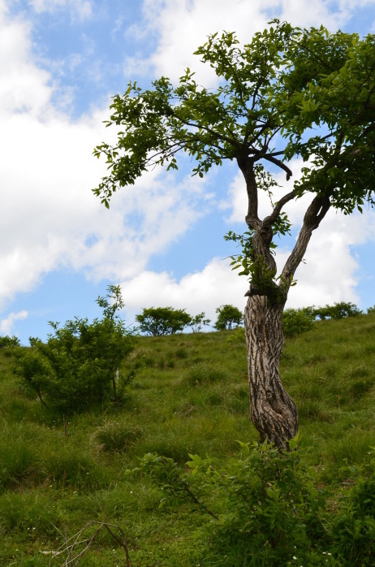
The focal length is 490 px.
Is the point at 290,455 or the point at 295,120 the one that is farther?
the point at 295,120

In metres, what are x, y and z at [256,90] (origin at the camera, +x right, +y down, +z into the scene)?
(1.12, -3.08, 7.86)

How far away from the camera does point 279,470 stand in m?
4.89

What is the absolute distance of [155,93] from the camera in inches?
319

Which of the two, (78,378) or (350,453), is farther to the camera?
(78,378)

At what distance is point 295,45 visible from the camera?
23.0ft

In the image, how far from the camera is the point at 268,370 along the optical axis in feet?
20.3

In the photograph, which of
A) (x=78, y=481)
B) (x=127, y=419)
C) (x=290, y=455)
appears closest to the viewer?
(x=290, y=455)

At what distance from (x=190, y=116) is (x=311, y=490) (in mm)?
5718

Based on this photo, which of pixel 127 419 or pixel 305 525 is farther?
pixel 127 419

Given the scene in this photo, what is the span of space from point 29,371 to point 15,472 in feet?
13.2

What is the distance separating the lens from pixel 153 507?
21.1 feet

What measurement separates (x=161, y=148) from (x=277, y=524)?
19.9 ft

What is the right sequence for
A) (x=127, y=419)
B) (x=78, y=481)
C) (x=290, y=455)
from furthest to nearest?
(x=127, y=419) > (x=78, y=481) > (x=290, y=455)

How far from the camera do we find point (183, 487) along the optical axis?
16.6 feet

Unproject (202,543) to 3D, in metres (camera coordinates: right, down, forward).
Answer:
(0.16, 2.75, 5.06)

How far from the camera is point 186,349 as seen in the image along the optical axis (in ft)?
59.8

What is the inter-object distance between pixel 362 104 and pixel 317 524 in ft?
15.9

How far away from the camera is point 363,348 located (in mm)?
14231

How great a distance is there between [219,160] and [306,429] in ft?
17.0

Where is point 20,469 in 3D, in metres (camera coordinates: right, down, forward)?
(-2.58, 2.89, 7.52)

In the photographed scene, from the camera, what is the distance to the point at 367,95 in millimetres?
5706

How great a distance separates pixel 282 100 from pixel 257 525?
16.0 feet
